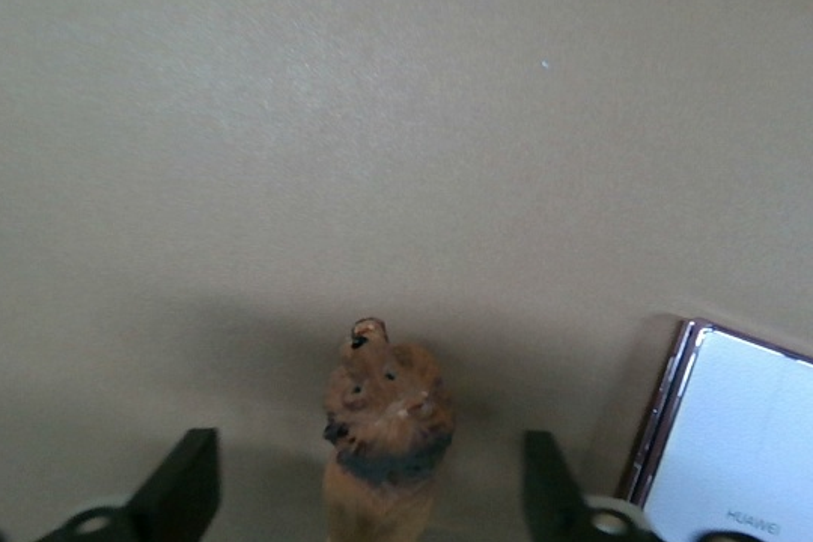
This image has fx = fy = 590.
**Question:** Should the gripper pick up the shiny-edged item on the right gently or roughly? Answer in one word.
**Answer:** Gently

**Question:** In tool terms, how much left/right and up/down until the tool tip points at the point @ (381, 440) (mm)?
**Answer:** 4 millimeters to the right; 12 millimeters up

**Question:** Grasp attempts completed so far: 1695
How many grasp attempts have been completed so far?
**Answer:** So far, 1695 grasp attempts have been completed.

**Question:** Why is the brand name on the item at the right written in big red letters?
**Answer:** It's small, dark lettering, not red.

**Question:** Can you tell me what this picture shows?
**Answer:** A brownish-orange, lumpy figure with a dark band sits between two dark gripper fingers on a plain tan surface, with a pale, shiny-edged item at the right.

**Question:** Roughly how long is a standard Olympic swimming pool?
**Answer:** 50 metres

